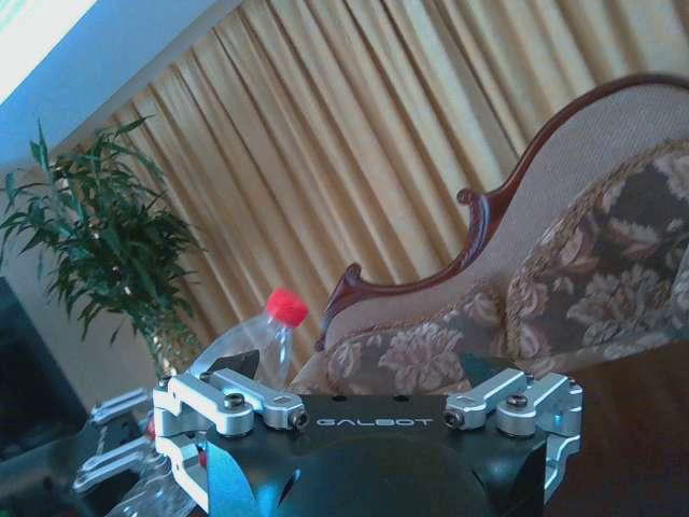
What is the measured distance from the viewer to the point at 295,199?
2.399 metres

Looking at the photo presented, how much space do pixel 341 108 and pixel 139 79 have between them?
3.931 feet

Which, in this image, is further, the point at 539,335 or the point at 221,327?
the point at 221,327

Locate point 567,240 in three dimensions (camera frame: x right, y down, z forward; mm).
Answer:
(694, -64, 1278)

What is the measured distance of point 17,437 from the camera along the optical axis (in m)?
2.015

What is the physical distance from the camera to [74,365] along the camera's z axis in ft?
7.896

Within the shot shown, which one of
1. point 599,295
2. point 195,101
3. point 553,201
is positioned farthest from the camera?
point 195,101

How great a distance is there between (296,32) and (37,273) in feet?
6.581

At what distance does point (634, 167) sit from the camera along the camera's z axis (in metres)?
1.179

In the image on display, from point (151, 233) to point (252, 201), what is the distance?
0.668m

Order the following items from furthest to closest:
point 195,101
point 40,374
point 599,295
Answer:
point 195,101, point 40,374, point 599,295

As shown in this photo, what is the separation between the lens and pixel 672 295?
1143 millimetres

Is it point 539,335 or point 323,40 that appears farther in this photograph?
point 323,40

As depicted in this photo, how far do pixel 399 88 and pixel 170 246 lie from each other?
140.0 cm

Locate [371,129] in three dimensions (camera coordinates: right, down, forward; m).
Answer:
(0.163, -0.674, 2.155)

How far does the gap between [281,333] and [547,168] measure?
1.416 metres

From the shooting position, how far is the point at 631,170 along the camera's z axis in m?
1.182

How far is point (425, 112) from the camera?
2020 millimetres

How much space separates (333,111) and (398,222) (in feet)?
2.209

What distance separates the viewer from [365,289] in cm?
181.7

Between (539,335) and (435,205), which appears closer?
(539,335)

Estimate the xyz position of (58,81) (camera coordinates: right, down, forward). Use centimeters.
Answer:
(-128.6, -82.4, 190.7)

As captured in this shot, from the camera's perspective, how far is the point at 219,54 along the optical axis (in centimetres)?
231.0
